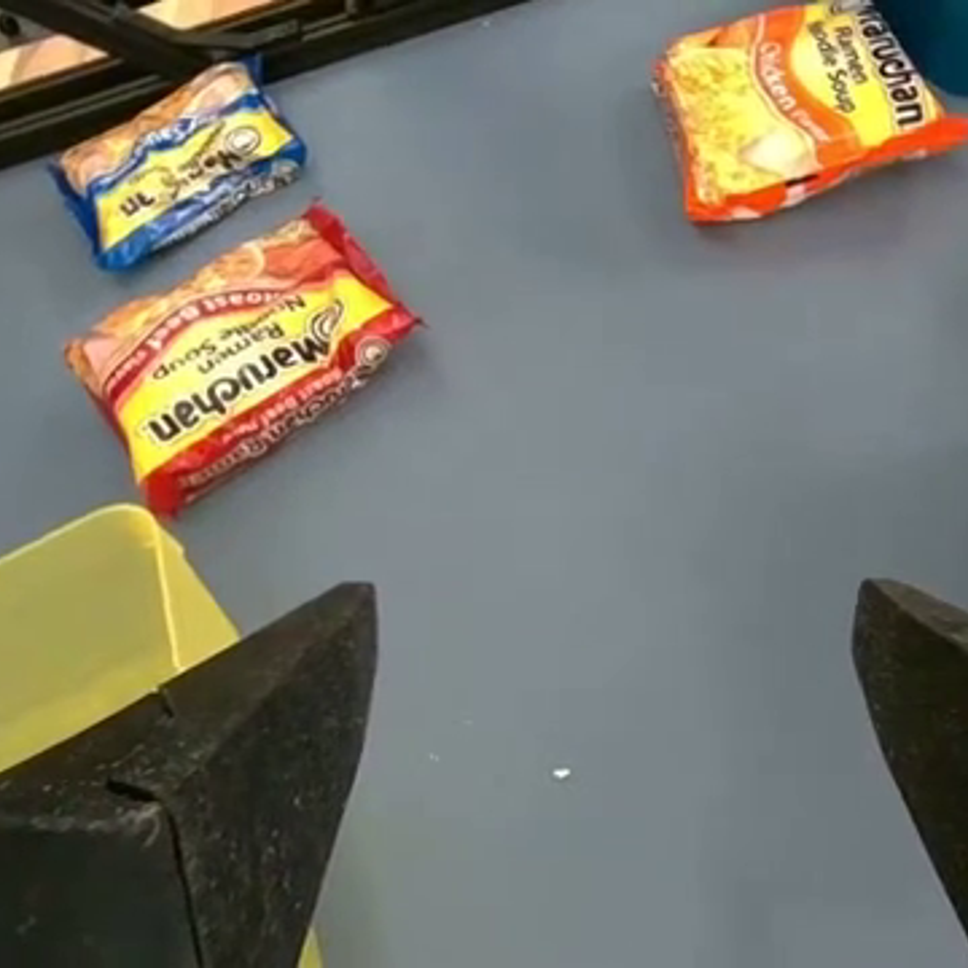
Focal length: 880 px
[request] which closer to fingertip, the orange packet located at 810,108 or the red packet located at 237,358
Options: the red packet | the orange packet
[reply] the red packet
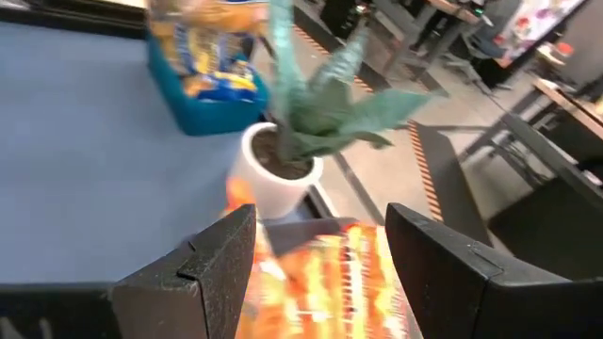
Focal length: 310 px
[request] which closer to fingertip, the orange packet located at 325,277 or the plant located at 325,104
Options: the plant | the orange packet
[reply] the orange packet
